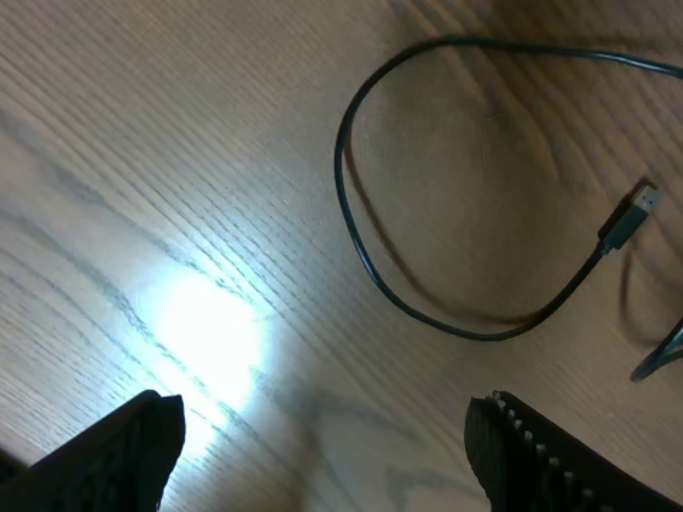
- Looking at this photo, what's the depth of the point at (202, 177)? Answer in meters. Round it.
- 0.27 meters
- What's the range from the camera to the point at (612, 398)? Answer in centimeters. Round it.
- 32 centimeters
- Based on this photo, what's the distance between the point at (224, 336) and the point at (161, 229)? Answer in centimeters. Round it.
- 8 centimeters
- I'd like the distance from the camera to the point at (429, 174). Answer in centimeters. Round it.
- 28 centimeters
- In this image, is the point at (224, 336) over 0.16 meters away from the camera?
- yes
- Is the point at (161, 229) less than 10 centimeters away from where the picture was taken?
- no
